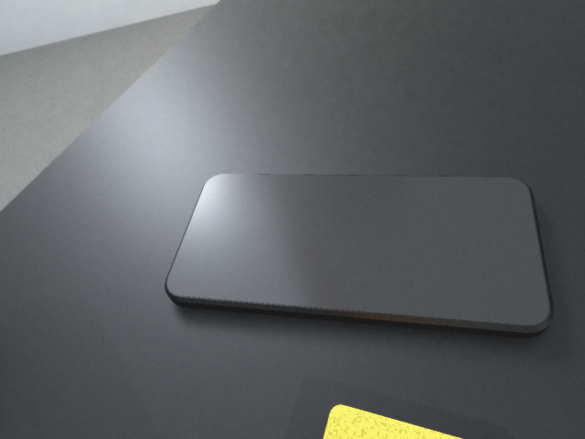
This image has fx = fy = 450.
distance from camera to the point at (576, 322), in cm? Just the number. 16.2
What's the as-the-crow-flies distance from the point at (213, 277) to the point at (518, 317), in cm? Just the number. 12.0
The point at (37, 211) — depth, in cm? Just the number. 25.2
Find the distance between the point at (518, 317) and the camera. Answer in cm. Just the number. 15.9
